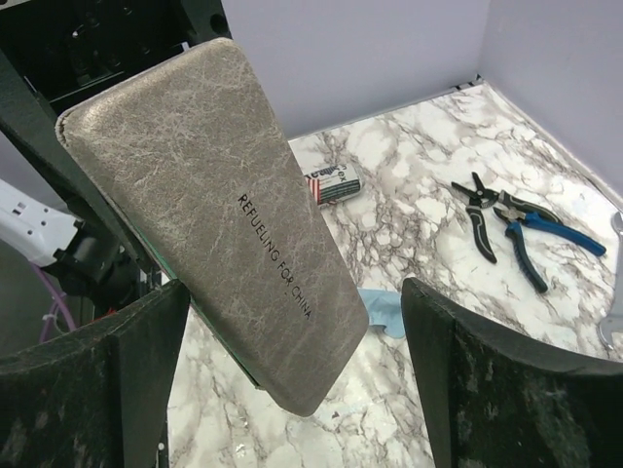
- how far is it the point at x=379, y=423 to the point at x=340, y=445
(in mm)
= 52
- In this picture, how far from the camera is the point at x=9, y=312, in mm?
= 618
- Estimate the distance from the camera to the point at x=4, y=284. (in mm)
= 655
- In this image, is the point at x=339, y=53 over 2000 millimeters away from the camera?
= no
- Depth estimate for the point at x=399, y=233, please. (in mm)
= 602
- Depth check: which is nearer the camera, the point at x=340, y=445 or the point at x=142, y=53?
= point at x=142, y=53
